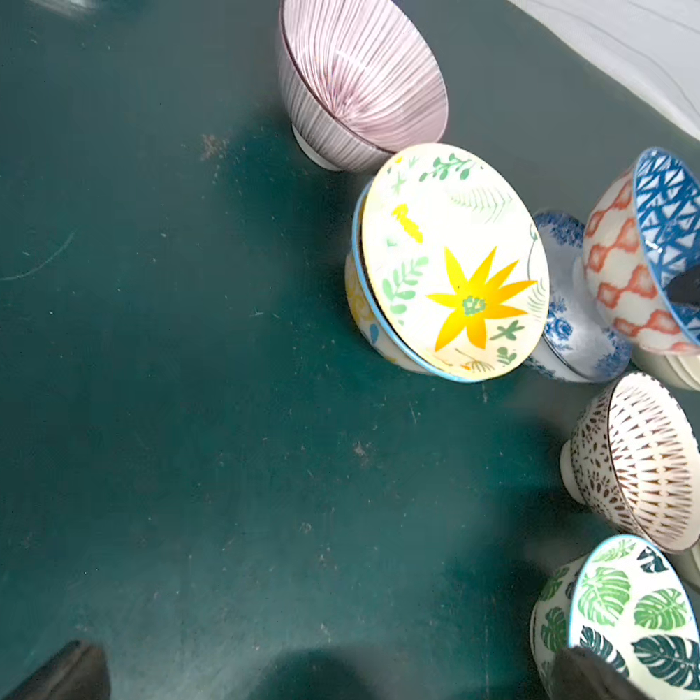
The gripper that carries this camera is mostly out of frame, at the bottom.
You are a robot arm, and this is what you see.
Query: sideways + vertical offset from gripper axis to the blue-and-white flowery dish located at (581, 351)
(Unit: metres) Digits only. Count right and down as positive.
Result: (0.177, 0.028)
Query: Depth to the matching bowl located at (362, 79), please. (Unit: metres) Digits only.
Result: 0.307
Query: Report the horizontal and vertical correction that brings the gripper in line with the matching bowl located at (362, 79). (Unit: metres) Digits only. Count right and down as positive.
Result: (0.020, -0.129)
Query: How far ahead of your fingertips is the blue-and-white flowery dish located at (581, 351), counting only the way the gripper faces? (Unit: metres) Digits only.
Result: 0.251
